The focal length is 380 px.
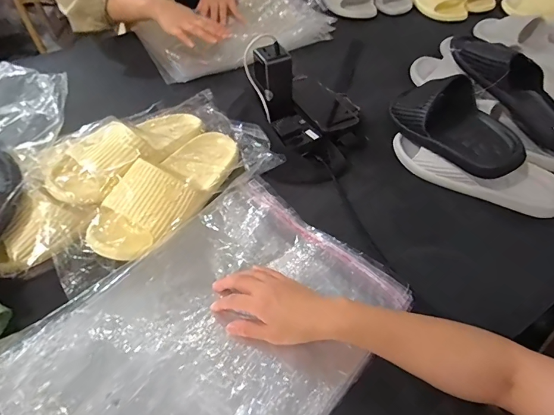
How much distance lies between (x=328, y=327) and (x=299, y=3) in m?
0.840

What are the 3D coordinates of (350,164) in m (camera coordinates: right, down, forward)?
(0.122, -0.071, 0.622)

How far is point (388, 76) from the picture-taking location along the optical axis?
924 mm

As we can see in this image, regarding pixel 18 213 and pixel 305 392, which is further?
pixel 18 213

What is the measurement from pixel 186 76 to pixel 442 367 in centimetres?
71.2

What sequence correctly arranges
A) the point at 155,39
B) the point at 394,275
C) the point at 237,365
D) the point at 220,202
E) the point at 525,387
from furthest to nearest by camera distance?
1. the point at 155,39
2. the point at 220,202
3. the point at 394,275
4. the point at 237,365
5. the point at 525,387

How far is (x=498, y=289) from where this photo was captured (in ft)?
1.619

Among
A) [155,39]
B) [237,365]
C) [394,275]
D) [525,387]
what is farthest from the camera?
[155,39]

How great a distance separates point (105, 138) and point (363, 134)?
0.422 metres

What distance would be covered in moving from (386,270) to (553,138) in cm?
39.1

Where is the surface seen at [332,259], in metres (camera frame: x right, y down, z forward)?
(0.074, 0.069, 0.501)

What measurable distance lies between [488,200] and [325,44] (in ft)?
1.799

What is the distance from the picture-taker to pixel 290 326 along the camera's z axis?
42.2 cm

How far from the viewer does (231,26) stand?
3.128ft

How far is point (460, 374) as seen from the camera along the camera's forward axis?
0.382 meters

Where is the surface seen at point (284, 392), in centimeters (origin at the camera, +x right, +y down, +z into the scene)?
(0.9, 19.5, 40.6)

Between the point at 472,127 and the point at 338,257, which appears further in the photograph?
the point at 472,127

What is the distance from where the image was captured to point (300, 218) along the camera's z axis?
55.3 cm

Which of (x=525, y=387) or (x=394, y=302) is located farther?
(x=394, y=302)

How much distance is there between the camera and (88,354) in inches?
17.15

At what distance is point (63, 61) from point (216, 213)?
57.7 cm

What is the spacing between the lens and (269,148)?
0.626m

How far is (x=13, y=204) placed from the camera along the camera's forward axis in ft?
1.688
